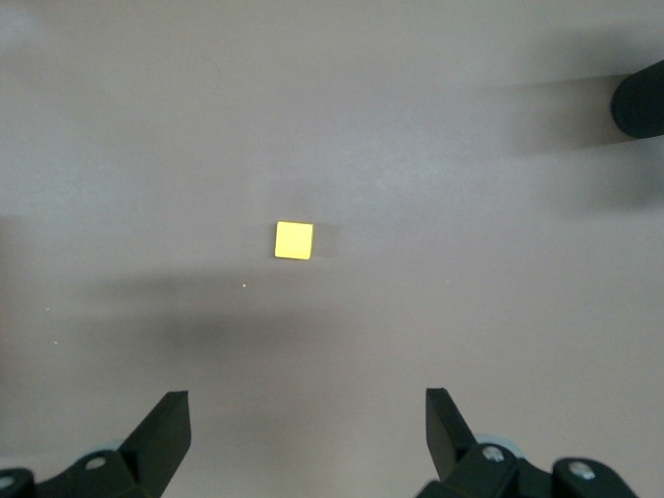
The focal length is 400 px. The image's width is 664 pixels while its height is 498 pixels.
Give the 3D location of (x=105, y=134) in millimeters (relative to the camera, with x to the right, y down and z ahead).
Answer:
(-343, -174, 596)

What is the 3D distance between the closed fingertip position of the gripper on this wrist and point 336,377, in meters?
0.49

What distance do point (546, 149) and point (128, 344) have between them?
70.6 centimetres

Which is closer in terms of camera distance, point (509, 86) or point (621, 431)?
point (509, 86)

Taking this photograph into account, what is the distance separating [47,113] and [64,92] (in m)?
0.04

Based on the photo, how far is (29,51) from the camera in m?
0.58

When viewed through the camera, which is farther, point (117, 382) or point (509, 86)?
point (117, 382)

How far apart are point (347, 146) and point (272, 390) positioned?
0.39 meters

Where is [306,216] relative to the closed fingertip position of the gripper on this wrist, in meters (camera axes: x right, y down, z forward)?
(-0.031, -0.111, 0.442)

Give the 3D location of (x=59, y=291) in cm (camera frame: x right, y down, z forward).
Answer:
(-42.9, 6.3, 62.0)

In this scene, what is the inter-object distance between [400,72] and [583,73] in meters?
0.27

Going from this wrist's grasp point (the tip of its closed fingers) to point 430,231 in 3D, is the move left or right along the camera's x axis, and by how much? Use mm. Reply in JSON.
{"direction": "right", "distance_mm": 154}

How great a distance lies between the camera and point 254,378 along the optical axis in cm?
63.1

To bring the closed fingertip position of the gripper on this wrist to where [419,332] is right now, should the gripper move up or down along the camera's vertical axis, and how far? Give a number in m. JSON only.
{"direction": "down", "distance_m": 0.067}

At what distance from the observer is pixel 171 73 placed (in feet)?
1.92

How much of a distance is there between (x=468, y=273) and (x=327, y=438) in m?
0.34

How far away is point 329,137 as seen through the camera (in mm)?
593

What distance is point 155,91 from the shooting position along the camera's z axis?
58.9 cm

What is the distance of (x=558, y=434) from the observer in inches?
24.96

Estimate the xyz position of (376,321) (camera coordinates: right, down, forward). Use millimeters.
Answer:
(64, 109, 620)

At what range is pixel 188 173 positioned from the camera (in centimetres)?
60.1

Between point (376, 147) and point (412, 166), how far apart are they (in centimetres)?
6.1

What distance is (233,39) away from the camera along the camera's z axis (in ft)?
1.91

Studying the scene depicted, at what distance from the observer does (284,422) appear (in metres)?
0.64
